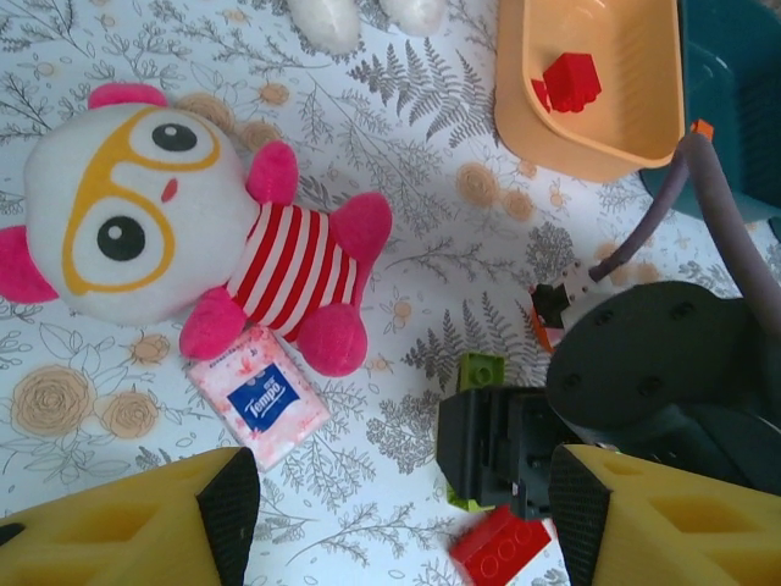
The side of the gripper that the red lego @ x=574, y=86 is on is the right.
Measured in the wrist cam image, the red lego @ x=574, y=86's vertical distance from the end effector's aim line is 5.5 centimetres up.
